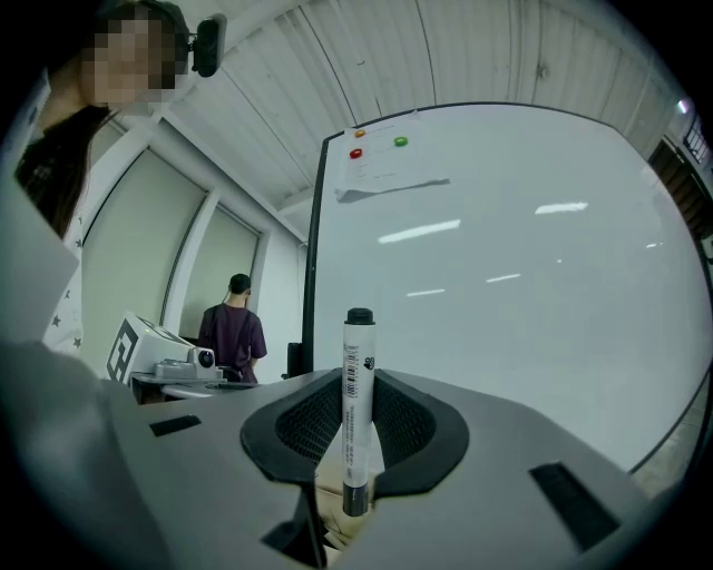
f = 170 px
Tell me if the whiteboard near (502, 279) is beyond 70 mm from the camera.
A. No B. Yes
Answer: B
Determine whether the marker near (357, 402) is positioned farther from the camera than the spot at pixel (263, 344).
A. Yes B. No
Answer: B
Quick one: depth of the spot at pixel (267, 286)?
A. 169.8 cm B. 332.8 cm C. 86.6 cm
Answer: A
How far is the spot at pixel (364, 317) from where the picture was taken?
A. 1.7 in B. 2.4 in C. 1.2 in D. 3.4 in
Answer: D
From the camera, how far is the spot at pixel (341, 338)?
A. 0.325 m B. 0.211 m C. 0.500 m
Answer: B
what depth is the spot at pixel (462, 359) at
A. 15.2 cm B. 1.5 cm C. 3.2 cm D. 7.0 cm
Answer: A
